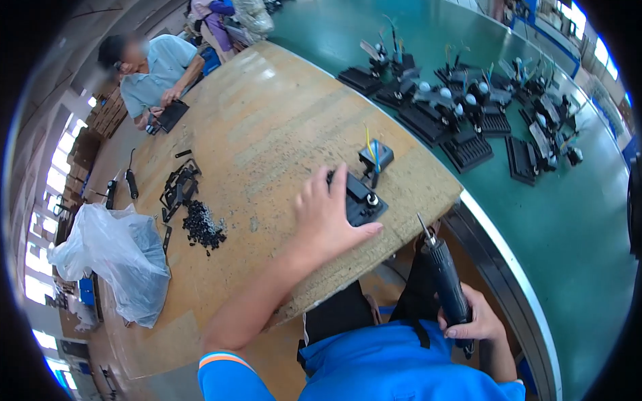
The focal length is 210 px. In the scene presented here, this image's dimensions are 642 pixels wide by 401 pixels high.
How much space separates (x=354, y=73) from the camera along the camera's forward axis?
0.44 meters

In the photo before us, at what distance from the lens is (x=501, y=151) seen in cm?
30.8

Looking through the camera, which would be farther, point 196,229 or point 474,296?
point 196,229

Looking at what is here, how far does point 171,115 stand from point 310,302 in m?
0.78

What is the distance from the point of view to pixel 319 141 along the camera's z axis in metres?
0.38

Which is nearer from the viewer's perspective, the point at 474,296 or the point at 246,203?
the point at 474,296

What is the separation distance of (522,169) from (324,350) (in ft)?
1.81

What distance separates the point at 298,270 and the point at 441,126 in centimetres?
36.1

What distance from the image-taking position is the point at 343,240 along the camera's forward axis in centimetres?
25.1

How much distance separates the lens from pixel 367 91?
0.42m

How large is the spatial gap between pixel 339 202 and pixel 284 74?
1.478 feet

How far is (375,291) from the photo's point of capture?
0.94m

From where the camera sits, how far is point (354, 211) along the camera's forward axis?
287 mm

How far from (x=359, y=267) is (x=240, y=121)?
0.44 meters

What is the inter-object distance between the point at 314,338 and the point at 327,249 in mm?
322

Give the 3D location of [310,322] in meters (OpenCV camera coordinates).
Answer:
(-0.029, 0.298, 0.444)

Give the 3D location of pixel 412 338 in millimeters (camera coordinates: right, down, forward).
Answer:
(171, 260, 300)

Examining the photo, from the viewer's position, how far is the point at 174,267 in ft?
1.17

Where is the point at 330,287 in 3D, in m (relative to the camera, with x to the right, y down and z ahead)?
(0.013, 0.122, 0.273)

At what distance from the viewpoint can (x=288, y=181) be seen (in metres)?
0.36
